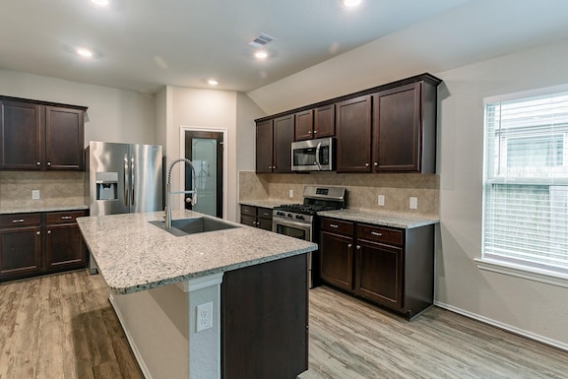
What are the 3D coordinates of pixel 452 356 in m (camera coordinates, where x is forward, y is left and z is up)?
(2.35, -1.29, -1.28)

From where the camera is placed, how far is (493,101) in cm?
279

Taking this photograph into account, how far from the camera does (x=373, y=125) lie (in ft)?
11.1

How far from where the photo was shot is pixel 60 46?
10.6 feet

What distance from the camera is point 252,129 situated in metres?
5.26

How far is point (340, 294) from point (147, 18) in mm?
3492

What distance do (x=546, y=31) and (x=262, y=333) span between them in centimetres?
310

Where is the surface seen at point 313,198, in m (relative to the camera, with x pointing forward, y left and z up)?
(4.46, -0.44, -0.13)

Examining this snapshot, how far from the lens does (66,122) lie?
4.15m

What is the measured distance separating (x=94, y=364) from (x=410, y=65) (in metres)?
3.93

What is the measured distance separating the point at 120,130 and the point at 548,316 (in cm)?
583

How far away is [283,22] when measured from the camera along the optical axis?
2.72m

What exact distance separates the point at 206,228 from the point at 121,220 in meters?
0.79

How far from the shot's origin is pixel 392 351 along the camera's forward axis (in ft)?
7.90

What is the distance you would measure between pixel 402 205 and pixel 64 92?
5.05 m

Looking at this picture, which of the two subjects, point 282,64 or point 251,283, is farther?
point 282,64

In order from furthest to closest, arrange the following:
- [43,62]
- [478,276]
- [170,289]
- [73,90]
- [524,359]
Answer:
[73,90] → [43,62] → [478,276] → [524,359] → [170,289]

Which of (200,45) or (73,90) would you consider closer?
(200,45)

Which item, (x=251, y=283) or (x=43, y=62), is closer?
(x=251, y=283)

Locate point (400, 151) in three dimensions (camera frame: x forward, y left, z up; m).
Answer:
(3.14, -1.21, 0.40)

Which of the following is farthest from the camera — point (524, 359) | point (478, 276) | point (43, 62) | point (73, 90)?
point (73, 90)

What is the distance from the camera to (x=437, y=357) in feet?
7.67

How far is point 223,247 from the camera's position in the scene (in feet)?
5.76
